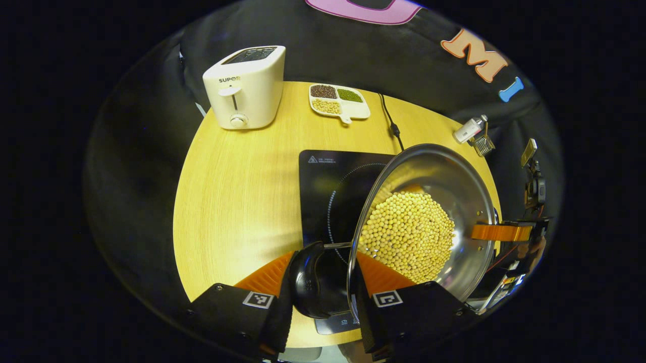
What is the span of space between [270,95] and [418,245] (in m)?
0.31

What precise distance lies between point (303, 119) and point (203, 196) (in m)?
0.23

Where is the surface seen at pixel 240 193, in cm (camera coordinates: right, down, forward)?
(-11.3, 1.4, 20.4)

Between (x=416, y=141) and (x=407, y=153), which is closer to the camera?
(x=407, y=153)

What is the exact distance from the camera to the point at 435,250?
0.538 ft

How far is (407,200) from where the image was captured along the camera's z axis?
18.7 cm

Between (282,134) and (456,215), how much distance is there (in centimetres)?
32.4

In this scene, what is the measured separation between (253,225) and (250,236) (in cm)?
1.8

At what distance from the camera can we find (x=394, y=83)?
36.8cm

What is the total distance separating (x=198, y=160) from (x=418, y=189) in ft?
1.13

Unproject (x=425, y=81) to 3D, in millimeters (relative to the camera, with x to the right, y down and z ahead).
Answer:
(329, -374, 328)

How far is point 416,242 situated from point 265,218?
19.7cm

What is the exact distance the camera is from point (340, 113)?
29.3 centimetres

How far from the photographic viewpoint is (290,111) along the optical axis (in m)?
0.29

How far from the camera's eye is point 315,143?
262 mm

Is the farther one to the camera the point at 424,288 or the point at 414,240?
the point at 414,240

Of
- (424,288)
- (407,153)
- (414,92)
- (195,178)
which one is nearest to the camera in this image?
(424,288)

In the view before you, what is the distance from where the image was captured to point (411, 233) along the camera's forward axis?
0.17 metres

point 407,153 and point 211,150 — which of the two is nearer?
point 407,153

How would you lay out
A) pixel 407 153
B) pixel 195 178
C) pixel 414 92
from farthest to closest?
pixel 414 92 > pixel 195 178 > pixel 407 153

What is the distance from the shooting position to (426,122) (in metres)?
0.37

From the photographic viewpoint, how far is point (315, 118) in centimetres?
28.9

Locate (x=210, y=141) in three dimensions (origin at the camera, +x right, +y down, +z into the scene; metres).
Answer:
(-0.200, -0.087, 0.229)
